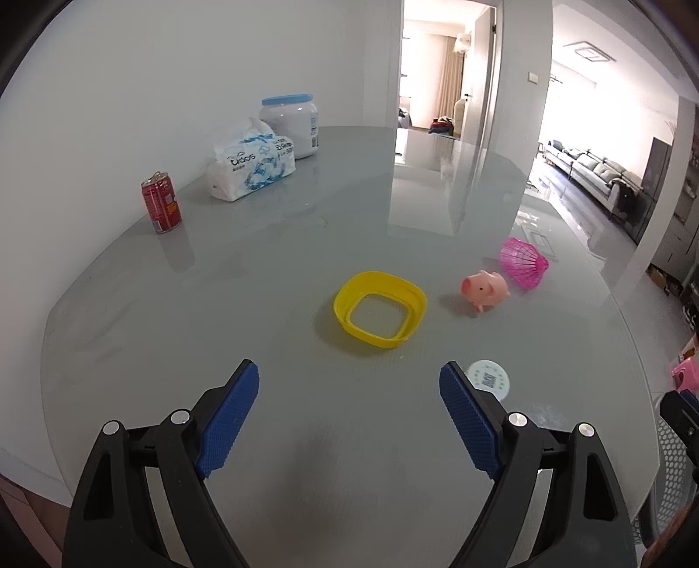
viewer distance to the spot at pixel (263,318) (inches) = 9.2
depth of the red can @ (161,202) (inches) = 12.3
the tissue pack @ (251,164) observed depth (inches) = 15.5
the blue lid @ (287,99) or the pink pig toy @ (485,289) in front = pink pig toy
the pink shuttlecock @ (524,263) observed depth (inches) = 10.3
the white round cap @ (489,378) range from camera (inches) = 6.9
range offset the spot at pixel (423,157) behind the spot at pixel (166,339) (inches) = 16.3
the spot at pixel (487,250) z-depth (inches) = 12.6
